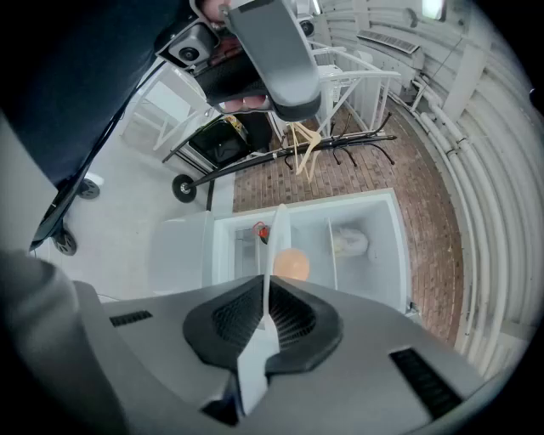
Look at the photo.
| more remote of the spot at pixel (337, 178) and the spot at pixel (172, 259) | The spot at pixel (337, 178) |
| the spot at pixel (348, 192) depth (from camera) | 978 mm |
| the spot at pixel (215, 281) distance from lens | 546 mm |
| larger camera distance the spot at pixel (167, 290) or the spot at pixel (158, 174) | The spot at pixel (158, 174) |
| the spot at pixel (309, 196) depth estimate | 1095 mm |
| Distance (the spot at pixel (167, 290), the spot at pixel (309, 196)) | 1228 mm |
